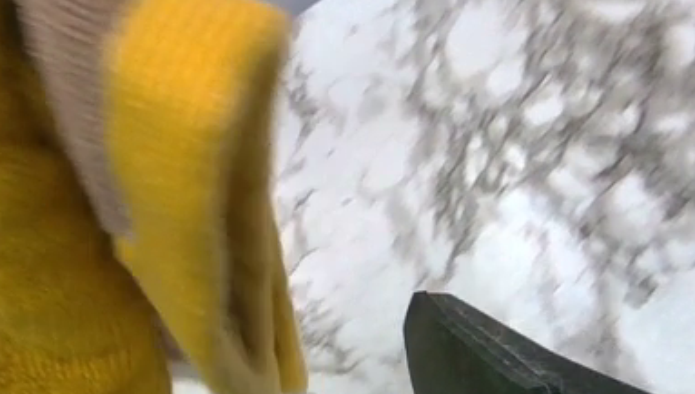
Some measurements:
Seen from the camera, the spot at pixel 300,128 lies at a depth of 55 cm.
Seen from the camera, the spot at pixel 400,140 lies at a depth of 48 cm.
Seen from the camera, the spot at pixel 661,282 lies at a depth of 32 cm.
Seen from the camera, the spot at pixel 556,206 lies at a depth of 38 cm.
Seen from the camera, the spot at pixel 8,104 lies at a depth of 9 cm.
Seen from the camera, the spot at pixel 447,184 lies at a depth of 43 cm.
